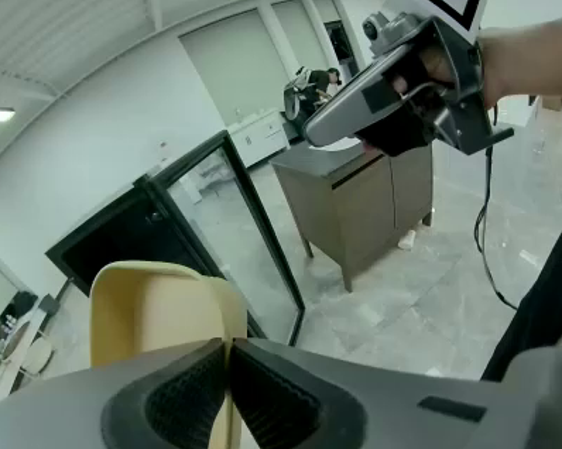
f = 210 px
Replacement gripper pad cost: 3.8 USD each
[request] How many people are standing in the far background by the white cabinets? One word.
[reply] One
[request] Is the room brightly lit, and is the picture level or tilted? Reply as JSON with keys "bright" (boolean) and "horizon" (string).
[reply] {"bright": true, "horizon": "tilted"}
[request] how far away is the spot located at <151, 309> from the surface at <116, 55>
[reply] Roughly 4.100 m
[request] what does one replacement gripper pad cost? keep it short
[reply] 3.8 USD
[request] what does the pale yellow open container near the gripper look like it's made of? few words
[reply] Looks like plastic
